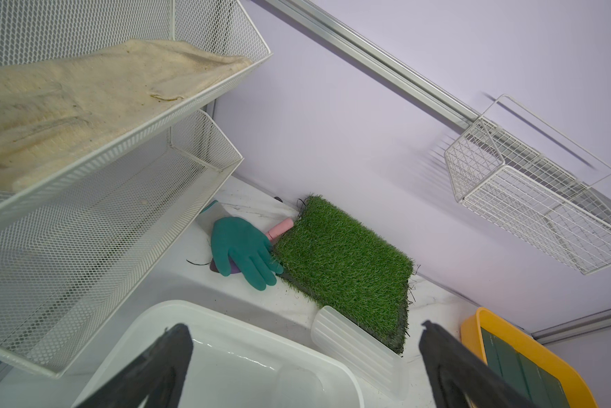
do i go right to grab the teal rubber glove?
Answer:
Nope.
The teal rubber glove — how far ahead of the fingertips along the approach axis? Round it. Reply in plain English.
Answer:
34 centimeters ahead.
